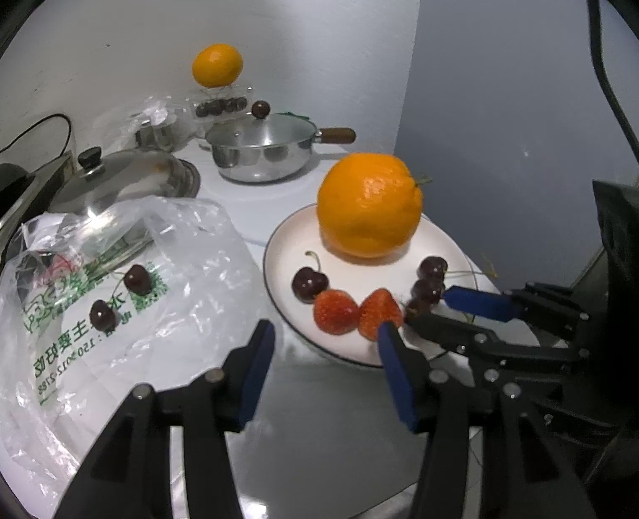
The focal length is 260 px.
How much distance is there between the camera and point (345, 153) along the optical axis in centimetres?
45.0

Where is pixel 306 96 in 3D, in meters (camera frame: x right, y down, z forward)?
(-0.034, -0.421, 0.569)

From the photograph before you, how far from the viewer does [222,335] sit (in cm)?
15.3

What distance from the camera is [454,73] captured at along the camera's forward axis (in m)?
0.32

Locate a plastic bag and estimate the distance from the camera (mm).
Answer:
(115, 294), 196 mm

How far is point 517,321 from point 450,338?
0.16 meters

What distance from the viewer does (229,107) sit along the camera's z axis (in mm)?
392

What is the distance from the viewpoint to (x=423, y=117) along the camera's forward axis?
0.43 m

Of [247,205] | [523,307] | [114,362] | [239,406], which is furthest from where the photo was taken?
[247,205]

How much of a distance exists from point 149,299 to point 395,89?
0.81 meters

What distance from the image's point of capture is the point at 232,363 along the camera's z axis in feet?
0.28

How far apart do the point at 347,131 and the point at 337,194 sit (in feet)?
0.80

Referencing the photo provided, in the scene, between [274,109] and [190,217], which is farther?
[274,109]

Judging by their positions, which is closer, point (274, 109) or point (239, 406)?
point (239, 406)

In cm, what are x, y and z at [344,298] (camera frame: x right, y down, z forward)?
(1.7, 2.6, 17.1)

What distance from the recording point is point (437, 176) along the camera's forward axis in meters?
0.46

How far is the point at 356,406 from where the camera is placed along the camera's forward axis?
0.15 meters

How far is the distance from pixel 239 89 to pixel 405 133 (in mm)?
356
